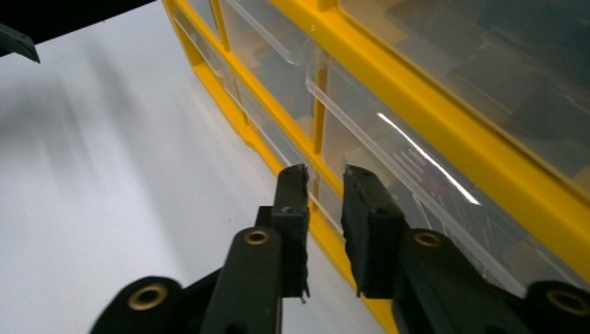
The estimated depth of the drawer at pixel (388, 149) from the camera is 11.6 cm.
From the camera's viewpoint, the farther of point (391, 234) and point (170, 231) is point (170, 231).
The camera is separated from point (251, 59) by 21.4 cm.
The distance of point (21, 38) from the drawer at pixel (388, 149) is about 34.8 cm.
